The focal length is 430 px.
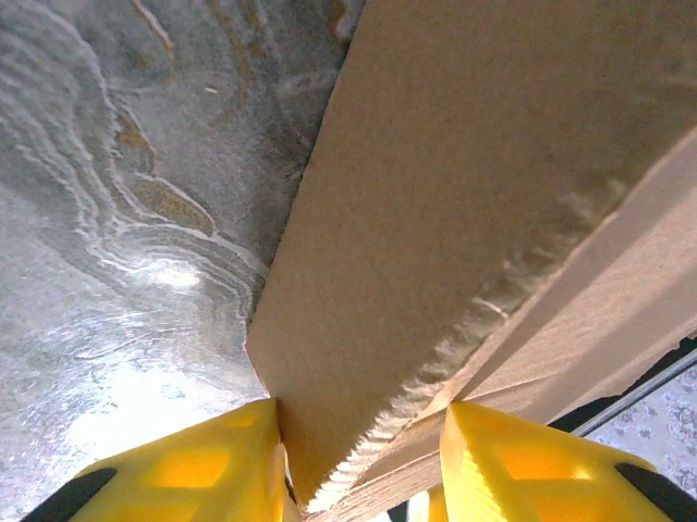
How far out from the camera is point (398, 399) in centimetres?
6.4

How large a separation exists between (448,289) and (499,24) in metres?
0.031

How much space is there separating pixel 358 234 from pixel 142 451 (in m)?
0.050

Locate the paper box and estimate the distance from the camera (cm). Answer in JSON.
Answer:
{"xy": [456, 197], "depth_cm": 5.3}

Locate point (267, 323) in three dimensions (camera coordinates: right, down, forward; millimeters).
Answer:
(-18, 13, 91)

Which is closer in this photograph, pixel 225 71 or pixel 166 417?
pixel 225 71

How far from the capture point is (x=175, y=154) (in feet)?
0.202

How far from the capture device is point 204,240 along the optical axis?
0.076 m

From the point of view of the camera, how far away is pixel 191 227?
0.238ft

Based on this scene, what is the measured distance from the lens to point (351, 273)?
6.8cm

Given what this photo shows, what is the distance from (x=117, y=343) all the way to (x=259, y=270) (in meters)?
0.032

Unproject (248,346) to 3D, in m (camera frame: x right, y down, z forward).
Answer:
(-0.025, 0.020, 0.100)

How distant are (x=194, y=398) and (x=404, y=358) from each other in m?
0.077

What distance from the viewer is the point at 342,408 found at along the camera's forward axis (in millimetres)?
73

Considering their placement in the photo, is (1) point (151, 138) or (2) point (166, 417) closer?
(1) point (151, 138)

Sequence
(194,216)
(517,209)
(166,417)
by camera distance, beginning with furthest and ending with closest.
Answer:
(166,417), (194,216), (517,209)

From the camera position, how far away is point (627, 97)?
3.9 centimetres

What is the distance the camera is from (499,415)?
0.259ft
